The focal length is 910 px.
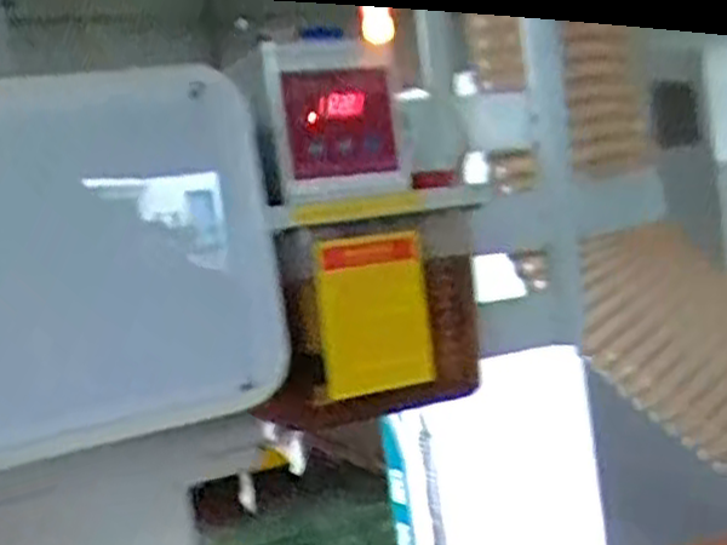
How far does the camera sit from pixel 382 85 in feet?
1.889

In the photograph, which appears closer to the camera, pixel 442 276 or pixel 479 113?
pixel 442 276

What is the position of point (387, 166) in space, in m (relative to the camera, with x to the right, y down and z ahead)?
(0.015, -0.067, 0.578)

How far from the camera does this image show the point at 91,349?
58.1 centimetres

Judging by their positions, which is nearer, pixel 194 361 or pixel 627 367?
pixel 194 361

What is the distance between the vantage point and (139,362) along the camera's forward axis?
0.577m

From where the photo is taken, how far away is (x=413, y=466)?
204.9cm

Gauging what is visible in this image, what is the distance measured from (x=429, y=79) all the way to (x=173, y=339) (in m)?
0.535

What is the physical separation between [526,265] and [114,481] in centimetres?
43.7

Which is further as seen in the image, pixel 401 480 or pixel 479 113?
pixel 401 480

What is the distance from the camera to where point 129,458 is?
24.55 inches

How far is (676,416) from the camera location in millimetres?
864

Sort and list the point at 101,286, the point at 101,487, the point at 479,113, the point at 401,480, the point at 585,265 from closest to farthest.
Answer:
1. the point at 101,286
2. the point at 101,487
3. the point at 585,265
4. the point at 479,113
5. the point at 401,480

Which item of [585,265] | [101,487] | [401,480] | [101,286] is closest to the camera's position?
[101,286]

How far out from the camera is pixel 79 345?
1.907 feet

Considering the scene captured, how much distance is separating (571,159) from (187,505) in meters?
0.492

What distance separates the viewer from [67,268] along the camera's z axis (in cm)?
55.7

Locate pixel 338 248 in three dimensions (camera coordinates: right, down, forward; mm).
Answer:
(-16, -15, 584)

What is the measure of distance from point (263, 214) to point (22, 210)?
148 millimetres

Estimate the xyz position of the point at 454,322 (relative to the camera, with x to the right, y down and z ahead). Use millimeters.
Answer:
(62, 34, 617)

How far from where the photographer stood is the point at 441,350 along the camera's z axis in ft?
2.027

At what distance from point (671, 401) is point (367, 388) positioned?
393mm

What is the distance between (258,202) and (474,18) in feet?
1.637
